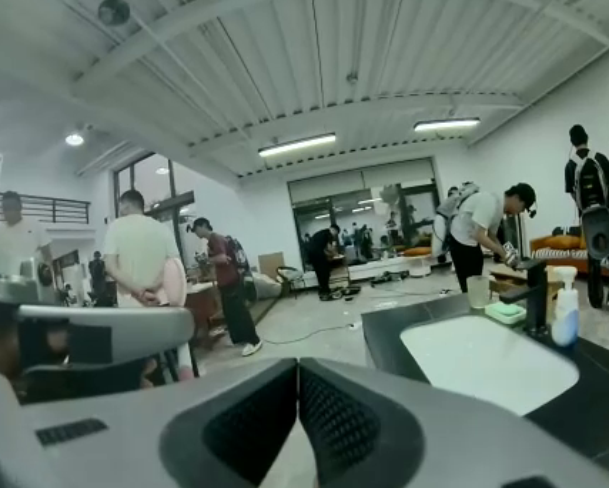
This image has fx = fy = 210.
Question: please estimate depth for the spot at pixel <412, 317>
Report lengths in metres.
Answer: Approximately 0.67 m

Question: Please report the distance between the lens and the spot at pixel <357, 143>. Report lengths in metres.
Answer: Approximately 4.08 m

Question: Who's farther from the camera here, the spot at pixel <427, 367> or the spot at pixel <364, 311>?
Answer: The spot at pixel <364, 311>

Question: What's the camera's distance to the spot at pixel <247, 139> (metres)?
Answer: Approximately 2.90 m

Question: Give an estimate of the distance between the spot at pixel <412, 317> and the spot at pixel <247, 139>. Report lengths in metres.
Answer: Approximately 3.08 m

